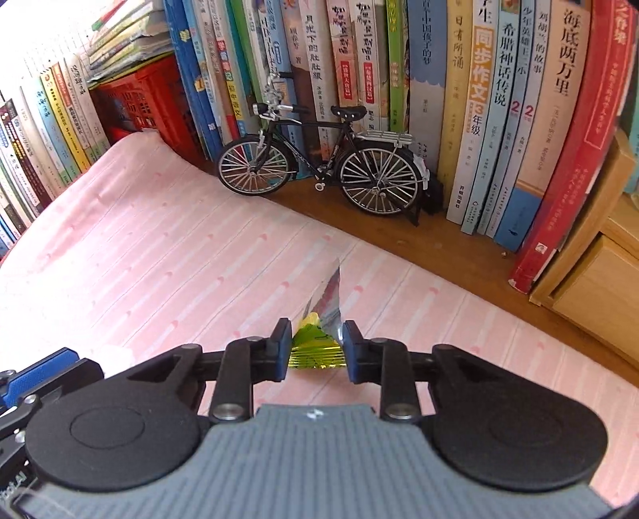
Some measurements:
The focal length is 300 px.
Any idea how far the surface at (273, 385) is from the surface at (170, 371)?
Approximately 3.9 inches.
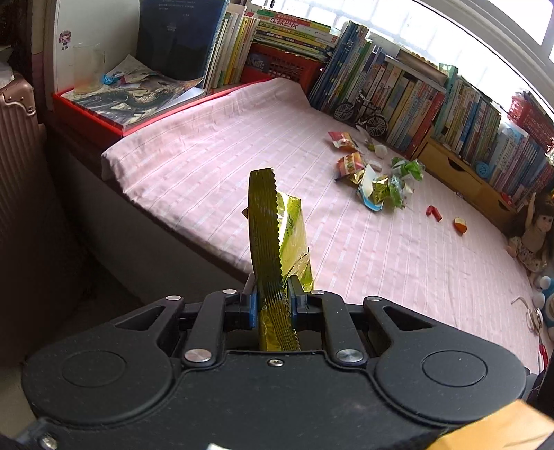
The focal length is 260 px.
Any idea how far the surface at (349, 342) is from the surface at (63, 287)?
Approximately 33.5 inches.
